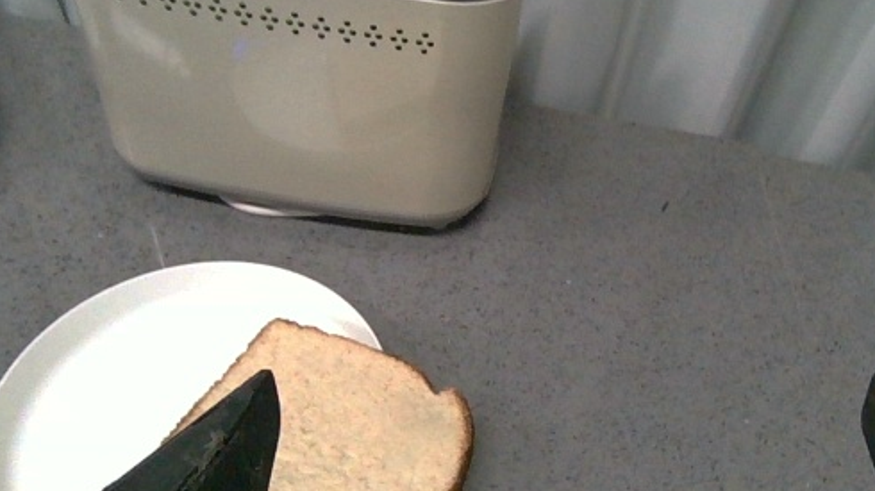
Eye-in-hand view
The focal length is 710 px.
From the jaws, the bread is off to the left as seen in the photo.
In image coordinates, the gripper lies on the following side of the toaster: right.
Gripper direction (vertical, image) to get away from the bread: up.
